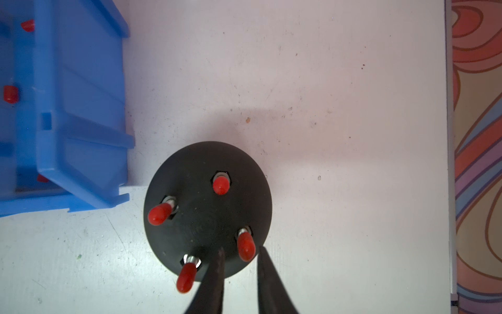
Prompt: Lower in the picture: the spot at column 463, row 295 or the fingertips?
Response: the spot at column 463, row 295

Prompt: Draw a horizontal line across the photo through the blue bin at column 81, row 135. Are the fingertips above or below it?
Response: below

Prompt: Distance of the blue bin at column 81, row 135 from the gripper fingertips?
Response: 154 millimeters

